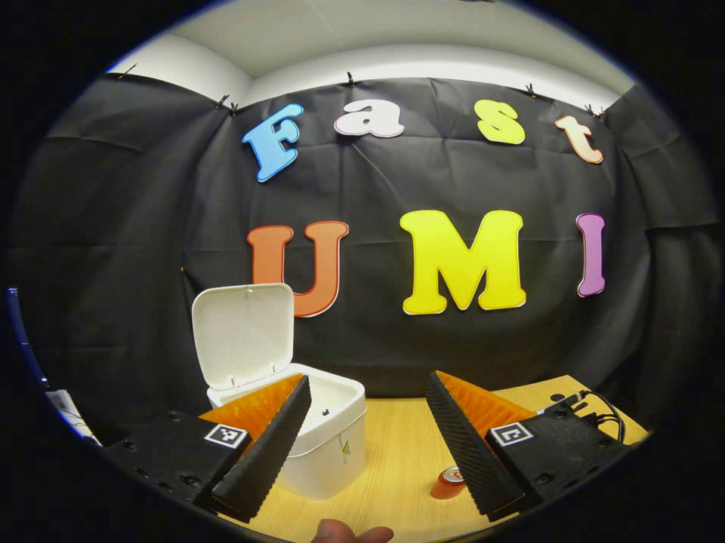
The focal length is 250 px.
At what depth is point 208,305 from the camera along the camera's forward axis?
0.268 metres

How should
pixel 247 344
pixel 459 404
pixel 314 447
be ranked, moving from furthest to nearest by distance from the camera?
pixel 247 344, pixel 314 447, pixel 459 404

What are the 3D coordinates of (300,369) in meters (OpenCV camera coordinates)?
(-0.113, 0.200, 0.392)

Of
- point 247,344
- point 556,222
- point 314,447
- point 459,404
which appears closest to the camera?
point 459,404

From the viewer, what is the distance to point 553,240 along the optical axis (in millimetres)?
532

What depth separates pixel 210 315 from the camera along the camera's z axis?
0.272 m

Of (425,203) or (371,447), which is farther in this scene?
(425,203)

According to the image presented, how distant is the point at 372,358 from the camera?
0.597 meters

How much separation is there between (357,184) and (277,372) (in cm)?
55.9

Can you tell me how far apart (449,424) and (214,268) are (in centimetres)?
78.4

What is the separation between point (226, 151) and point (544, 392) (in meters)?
1.465

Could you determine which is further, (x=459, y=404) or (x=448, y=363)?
(x=448, y=363)

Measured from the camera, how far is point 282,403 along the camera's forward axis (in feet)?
0.329

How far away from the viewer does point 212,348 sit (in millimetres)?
276

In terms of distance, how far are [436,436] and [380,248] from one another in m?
0.566

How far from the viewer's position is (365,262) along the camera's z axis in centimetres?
60.5

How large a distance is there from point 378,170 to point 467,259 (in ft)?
1.203

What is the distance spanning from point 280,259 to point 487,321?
23.04 inches

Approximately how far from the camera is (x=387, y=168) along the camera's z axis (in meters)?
0.622

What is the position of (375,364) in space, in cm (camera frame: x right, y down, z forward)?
(3.3, 28.1, 59.6)

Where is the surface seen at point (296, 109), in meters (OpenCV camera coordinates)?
(-0.255, -0.686, 0.685)

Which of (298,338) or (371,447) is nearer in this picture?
(371,447)

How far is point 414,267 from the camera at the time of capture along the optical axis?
0.586 meters
